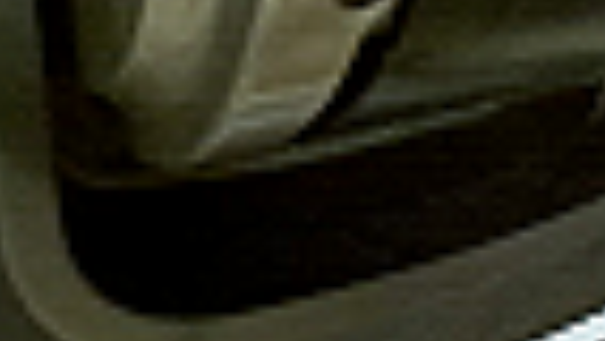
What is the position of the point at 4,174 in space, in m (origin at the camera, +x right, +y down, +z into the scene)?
(-0.047, 0.000, 0.126)

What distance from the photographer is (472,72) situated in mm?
115

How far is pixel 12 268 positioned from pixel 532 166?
0.502 ft

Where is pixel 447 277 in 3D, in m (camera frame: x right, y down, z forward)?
(0.035, 0.026, 0.183)

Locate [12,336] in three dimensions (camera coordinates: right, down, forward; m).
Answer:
(-0.054, 0.031, 0.152)

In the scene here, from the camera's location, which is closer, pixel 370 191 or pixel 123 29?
pixel 123 29

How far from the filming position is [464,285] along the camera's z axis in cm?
18.5

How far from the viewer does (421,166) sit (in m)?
0.230

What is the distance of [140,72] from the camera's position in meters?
0.105

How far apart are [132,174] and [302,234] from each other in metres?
0.046

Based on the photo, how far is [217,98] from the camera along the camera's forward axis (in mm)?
99

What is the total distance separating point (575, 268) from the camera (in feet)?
0.786

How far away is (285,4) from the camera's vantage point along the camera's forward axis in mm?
87

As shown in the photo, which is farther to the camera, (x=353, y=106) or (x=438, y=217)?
(x=438, y=217)

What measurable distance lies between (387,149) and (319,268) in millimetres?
74

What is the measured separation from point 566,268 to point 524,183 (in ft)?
0.127

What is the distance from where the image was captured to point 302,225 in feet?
0.645

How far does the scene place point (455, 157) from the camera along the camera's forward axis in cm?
23.5

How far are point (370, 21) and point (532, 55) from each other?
3.7 cm

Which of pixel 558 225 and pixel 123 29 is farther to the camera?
pixel 558 225

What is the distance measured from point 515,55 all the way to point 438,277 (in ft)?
0.257
